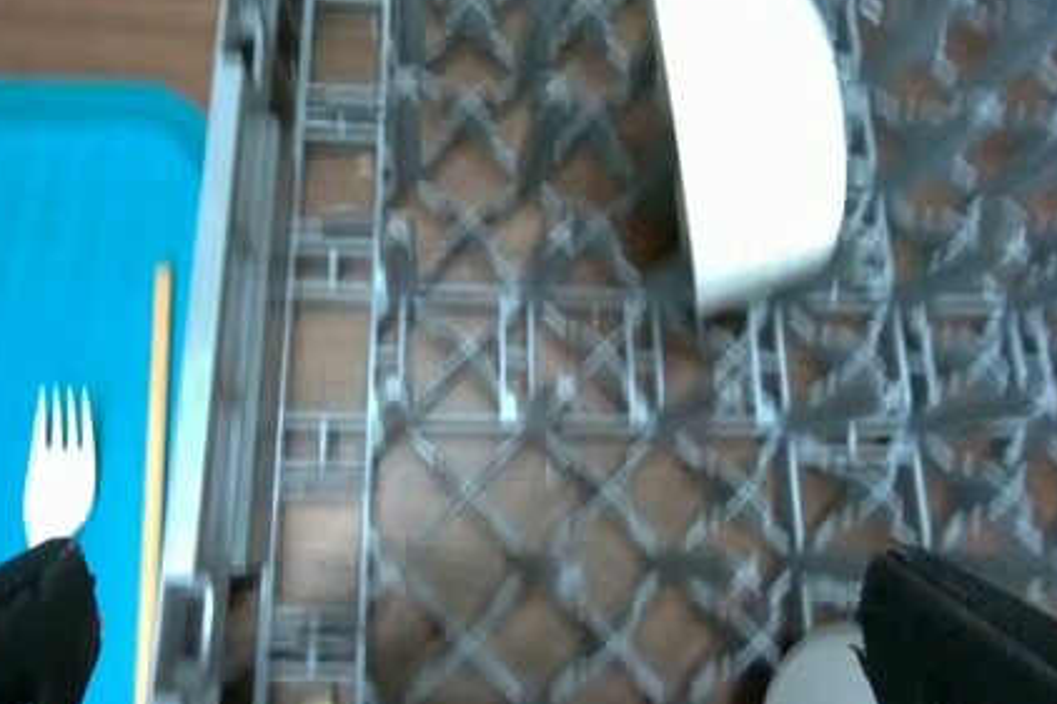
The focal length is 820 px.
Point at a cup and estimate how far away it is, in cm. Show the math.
Pixel: (750, 126)
Edges: (675, 142), (841, 120)
Apparent size = √((841 − 675)² + (142 − 120)²) = 167 px
Real size ≈ 5.0 cm
Distance from the camera = focal length × real size ÷ apparent size = 820 × 5.0 ÷ 167 = 24.6 cm
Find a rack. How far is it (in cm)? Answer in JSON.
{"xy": [434, 341], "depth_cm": 33.2}
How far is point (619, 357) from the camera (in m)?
0.333
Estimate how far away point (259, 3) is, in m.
0.280
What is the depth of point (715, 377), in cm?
33.2
